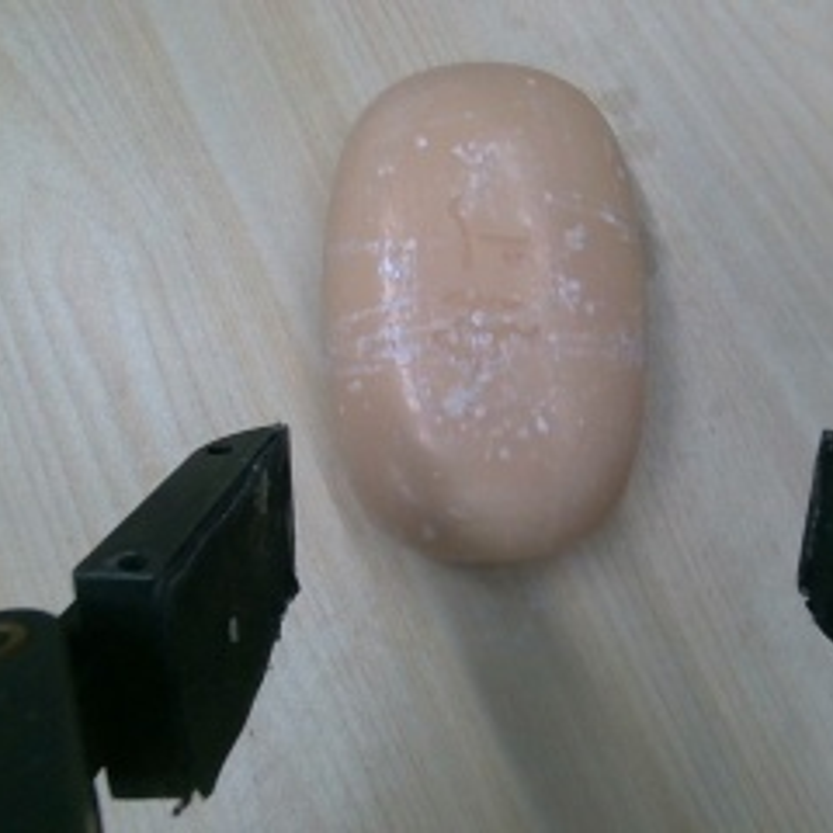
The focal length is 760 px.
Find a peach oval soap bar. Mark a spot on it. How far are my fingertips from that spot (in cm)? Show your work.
Where the fingertips would meet: pixel (534, 460), depth ≈ 11.2 cm
Peach oval soap bar: pixel (487, 314), depth ≈ 12.6 cm
Forward = object depth - fingertip depth = 12.6 - 11.2 = 1.4 cm
Right of the fingertips ≈ -0.7 cm
Down from the fingertips ≈ -2.3 cm
Distance = √(forward² + right² + down²) = √(1.4² + (-0.7)² + (-2.3)²) = 2.8 cm
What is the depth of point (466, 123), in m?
0.132
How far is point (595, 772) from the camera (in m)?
0.142
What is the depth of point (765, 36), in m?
0.159
